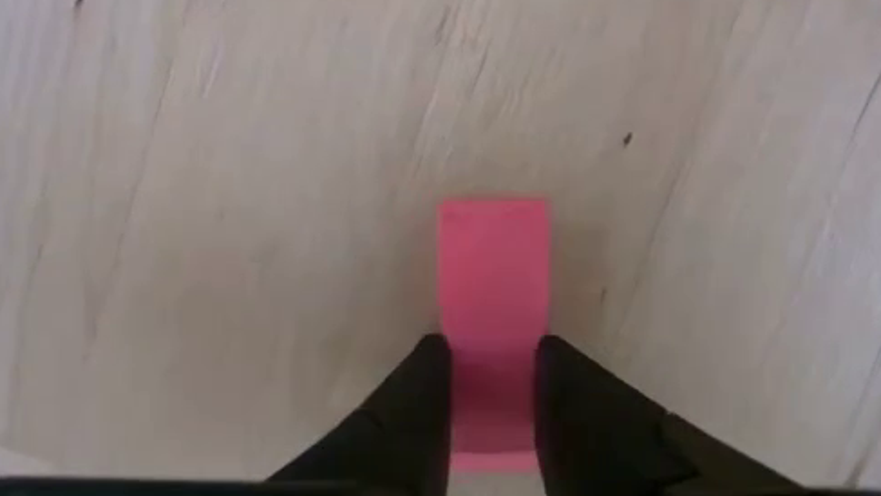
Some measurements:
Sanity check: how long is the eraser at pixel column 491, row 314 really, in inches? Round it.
around 2 in

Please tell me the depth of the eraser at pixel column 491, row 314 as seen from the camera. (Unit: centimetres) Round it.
Approximately 9 cm.

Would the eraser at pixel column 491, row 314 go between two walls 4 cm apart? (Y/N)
Y

